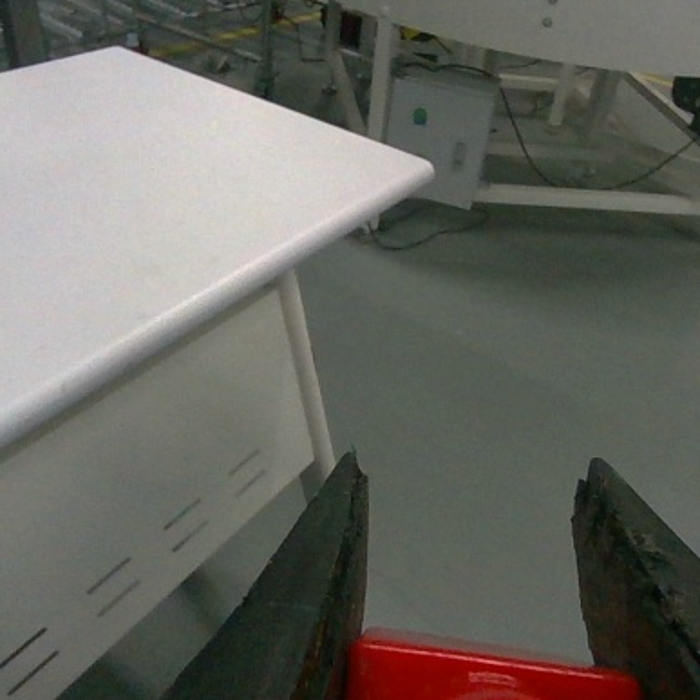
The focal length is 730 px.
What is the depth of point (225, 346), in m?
0.768
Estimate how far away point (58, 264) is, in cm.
54.2
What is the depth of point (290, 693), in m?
0.062
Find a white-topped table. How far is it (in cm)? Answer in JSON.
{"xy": [33, 245], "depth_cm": 56.2}
